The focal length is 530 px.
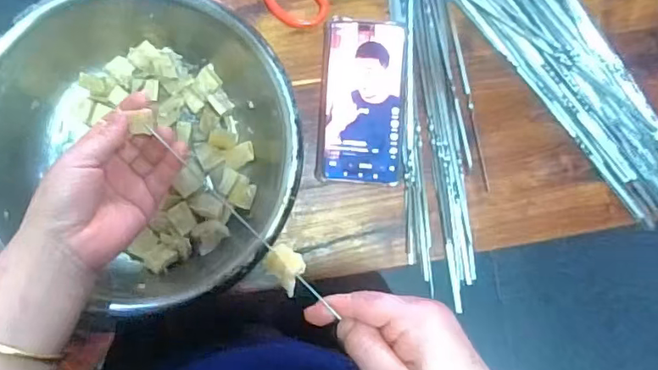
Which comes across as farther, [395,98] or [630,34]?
[630,34]

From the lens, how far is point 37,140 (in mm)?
469

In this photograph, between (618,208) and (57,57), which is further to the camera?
(618,208)

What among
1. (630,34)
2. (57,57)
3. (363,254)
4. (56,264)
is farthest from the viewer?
(630,34)

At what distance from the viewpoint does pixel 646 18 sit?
607mm

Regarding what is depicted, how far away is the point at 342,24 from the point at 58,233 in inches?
13.23

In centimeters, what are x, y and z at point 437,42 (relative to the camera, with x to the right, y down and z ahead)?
(10.8, -14.5, 56.2)

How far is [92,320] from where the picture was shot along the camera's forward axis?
438mm

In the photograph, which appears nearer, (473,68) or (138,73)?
(138,73)

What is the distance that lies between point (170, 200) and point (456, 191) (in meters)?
0.283

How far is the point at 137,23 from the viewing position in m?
0.486

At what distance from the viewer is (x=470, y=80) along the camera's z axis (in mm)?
565

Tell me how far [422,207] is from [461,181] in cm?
4.7

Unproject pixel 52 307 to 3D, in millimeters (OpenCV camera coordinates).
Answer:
(-182, 81, 331)

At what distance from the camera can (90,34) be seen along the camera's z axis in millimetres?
467

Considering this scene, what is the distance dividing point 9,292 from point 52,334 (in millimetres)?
39

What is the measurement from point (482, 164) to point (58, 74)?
424mm

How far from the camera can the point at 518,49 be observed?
1.876ft

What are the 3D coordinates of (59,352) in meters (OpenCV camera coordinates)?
(-0.179, 0.112, 0.335)

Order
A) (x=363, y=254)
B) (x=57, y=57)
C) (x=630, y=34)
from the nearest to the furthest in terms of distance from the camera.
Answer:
(x=57, y=57)
(x=363, y=254)
(x=630, y=34)

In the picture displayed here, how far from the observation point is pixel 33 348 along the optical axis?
1.046 feet

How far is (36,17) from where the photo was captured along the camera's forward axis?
15.73 inches

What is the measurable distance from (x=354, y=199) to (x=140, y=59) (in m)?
0.251
